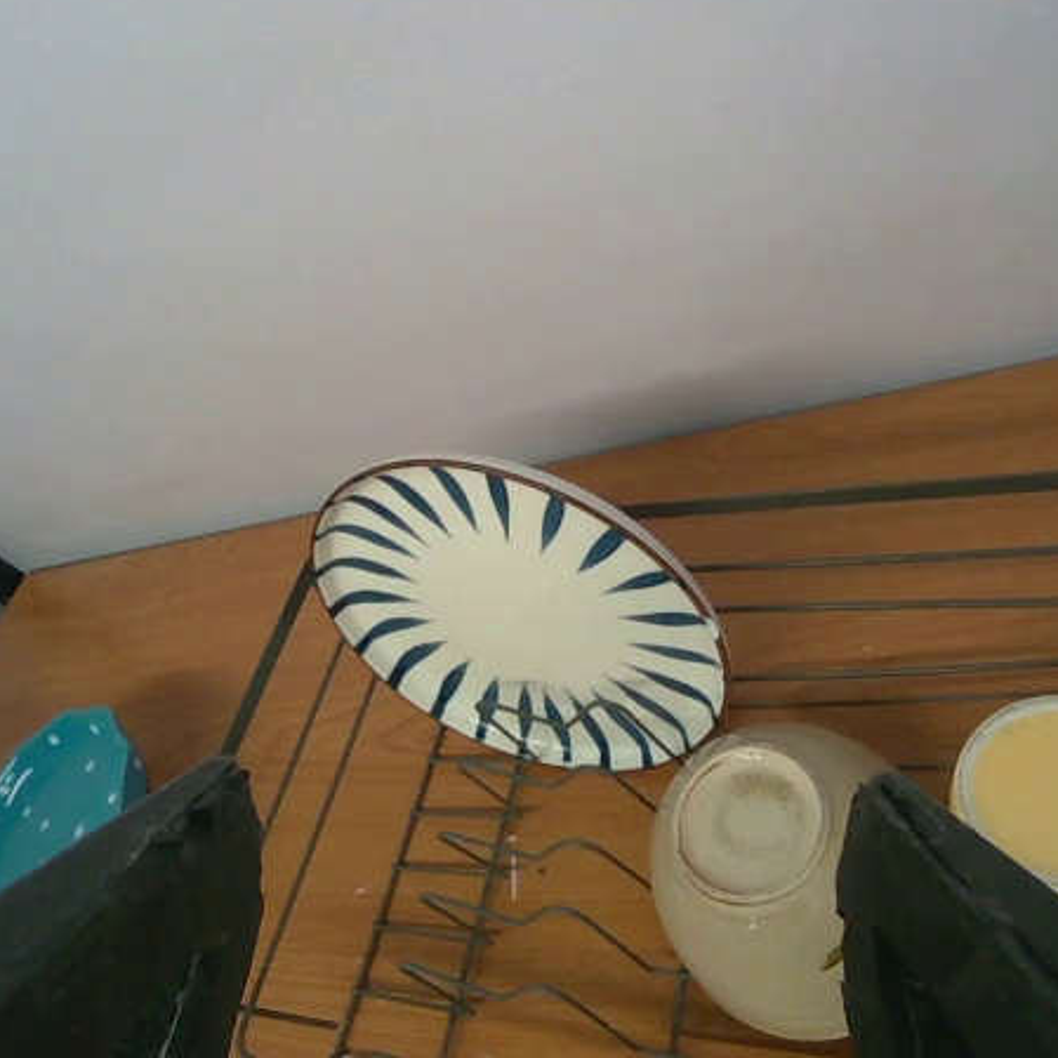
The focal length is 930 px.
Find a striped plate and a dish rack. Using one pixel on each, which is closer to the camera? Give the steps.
Striped plate: pixel (512, 604), depth ≈ 41.6 cm
Dish rack: pixel (460, 894), depth ≈ 46.1 cm
Depths: 41.6 < 46.1
Answer: striped plate
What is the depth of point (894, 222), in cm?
45.7
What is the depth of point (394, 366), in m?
0.60
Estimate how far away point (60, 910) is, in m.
0.06
